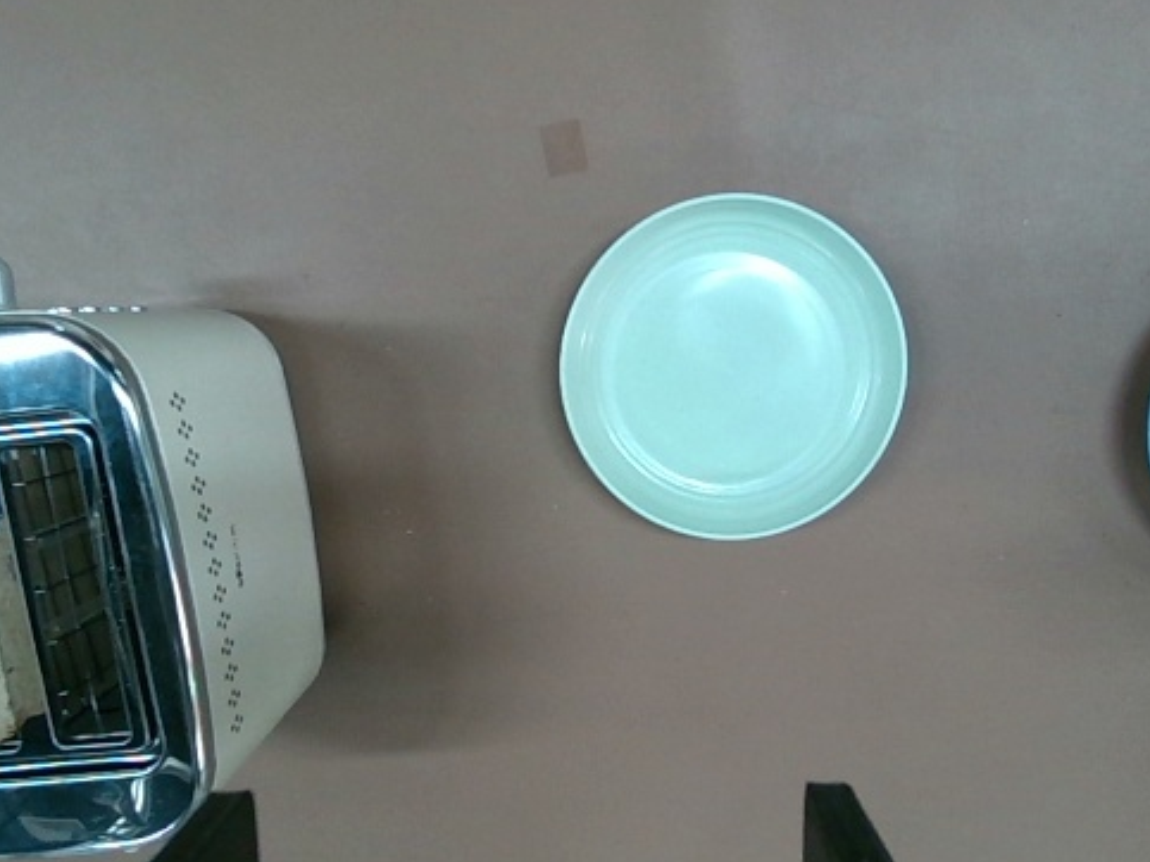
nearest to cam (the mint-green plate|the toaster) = The toaster.
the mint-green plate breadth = 19.9 centimeters.
